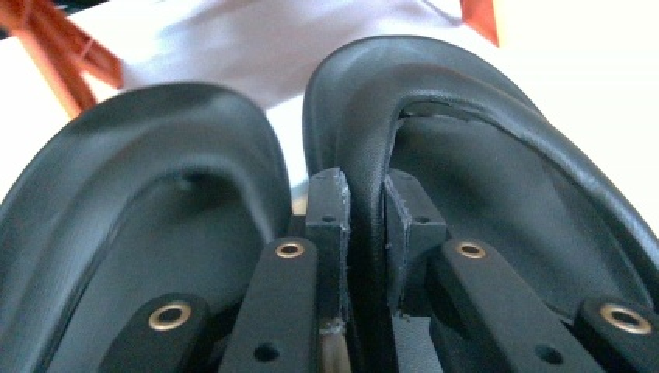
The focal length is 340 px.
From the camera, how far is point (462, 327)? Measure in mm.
60 millimetres.
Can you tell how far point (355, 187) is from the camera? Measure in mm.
104 millimetres.
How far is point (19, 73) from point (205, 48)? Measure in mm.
173 millimetres.
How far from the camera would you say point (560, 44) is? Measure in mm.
220 millimetres.
